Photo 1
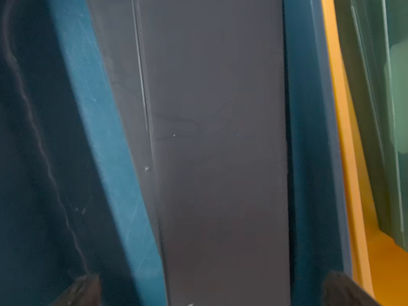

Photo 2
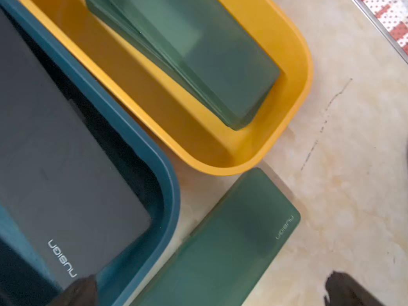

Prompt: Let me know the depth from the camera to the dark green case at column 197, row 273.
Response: approximately 23.0 cm

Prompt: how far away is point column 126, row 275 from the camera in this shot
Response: approximately 19.1 cm

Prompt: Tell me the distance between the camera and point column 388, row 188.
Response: approximately 33.1 cm

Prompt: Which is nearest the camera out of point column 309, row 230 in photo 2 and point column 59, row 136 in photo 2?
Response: point column 59, row 136 in photo 2

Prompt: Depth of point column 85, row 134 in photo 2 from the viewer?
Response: approximately 19.5 cm

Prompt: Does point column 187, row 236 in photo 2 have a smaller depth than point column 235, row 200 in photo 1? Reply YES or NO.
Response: NO

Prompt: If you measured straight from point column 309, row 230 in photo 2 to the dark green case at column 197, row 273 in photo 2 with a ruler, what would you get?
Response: approximately 13.7 cm

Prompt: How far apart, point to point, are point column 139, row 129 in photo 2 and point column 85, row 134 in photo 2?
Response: approximately 4.0 cm

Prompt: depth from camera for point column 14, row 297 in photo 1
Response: approximately 11.6 cm

